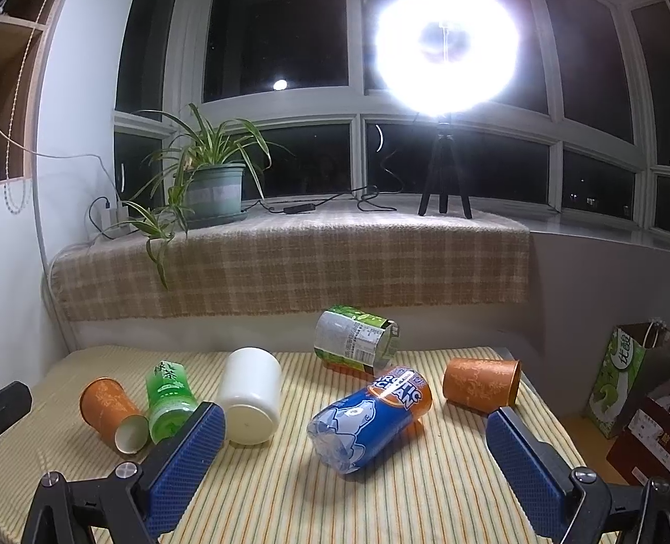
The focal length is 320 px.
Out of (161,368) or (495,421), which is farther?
(161,368)

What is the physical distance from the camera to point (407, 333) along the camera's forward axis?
1.634ft

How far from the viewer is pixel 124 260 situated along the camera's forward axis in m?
0.466

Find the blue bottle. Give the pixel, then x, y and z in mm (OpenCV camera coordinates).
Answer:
[368, 427], at (29, 135, 250)

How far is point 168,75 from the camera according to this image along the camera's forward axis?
961 mm

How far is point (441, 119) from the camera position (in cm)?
50.9

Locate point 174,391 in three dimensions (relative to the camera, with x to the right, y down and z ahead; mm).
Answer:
(-178, 124, 296)

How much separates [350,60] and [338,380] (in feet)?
3.753

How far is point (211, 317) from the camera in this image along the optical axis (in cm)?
49.9

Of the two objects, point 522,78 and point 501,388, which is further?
point 522,78

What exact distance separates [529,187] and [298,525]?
1.451 m

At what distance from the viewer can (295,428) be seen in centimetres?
32.2

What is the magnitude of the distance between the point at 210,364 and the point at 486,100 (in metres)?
1.342

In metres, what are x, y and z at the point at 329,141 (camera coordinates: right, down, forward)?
(-0.027, -0.510, 1.153)

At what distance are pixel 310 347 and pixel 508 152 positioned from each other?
3.896 ft

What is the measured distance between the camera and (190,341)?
510mm

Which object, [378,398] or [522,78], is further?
[522,78]

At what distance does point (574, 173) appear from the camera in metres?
1.120
